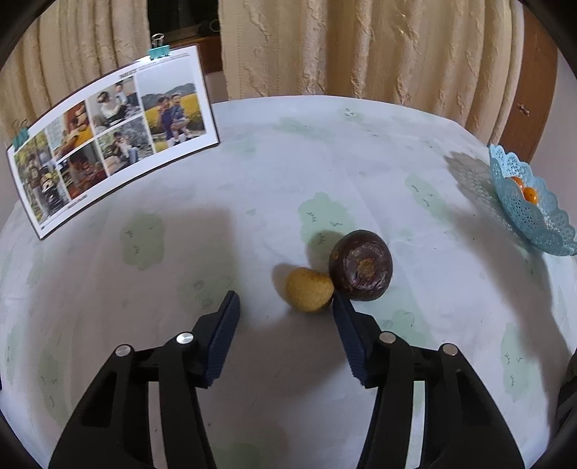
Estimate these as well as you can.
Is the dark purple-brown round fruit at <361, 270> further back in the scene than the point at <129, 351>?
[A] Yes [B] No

A

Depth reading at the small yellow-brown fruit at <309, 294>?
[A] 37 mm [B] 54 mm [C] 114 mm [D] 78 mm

C

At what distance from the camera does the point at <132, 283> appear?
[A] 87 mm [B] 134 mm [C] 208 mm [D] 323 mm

B

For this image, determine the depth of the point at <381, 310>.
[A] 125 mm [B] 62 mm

A

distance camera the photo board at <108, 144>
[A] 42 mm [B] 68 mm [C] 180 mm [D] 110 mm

C

